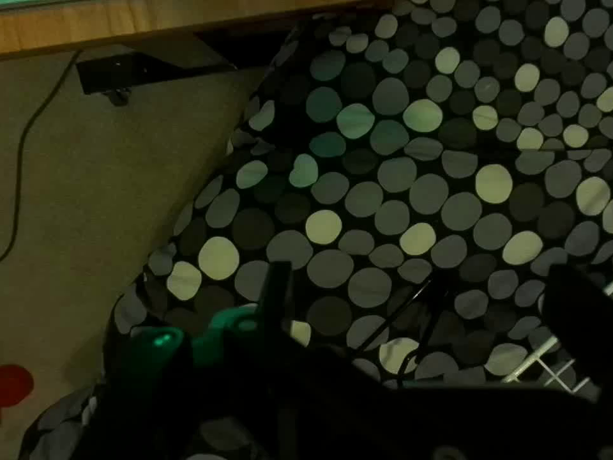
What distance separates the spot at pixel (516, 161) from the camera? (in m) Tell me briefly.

0.522 m, roughly.

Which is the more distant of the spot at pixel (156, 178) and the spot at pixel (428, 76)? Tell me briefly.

The spot at pixel (156, 178) is the more distant one.

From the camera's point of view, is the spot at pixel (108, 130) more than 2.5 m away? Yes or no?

No

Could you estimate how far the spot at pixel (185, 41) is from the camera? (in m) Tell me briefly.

Somewhere near 0.763 m.

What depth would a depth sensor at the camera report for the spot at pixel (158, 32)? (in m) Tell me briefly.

Somewhere near 0.520 m.

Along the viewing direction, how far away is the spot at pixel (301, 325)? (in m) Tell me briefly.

Looks like 0.573 m.

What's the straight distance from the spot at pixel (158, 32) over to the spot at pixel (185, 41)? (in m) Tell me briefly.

Approximately 0.260 m.

